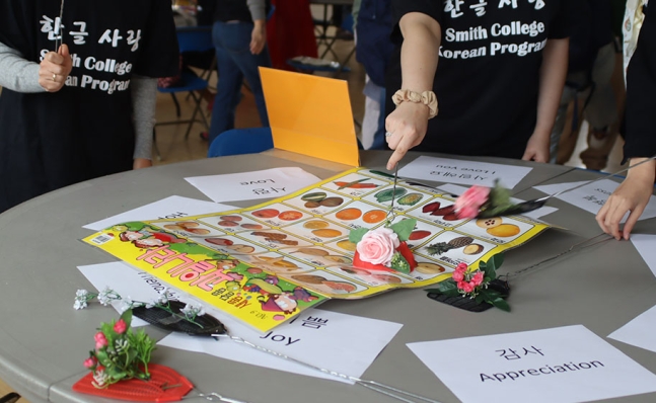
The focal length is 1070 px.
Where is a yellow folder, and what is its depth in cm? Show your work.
Position in the image: (310, 115)
Opposite edges: (260, 68), (359, 160)
Size in the image = √((359 - 260)² + (160 - 68)²) = 135 px
Real size ≈ 30.5 cm
Distance from the camera = focal length × real size / size in the image = 1070 × 30.5 / 135 = 241.7 cm
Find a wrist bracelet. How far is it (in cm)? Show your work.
Position in the image: (418, 99)
Opposite edges: (394, 93), (436, 104)
Size in the image = √((436 - 394)² + (104 - 93)²) = 43 px
Real size ≈ 8.1 cm
Distance from the camera = focal length × real size / size in the image = 1070 × 8.1 / 43 = 201.6 cm
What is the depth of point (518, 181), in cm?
234.1
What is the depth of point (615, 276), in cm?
188.0
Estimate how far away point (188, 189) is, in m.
2.187
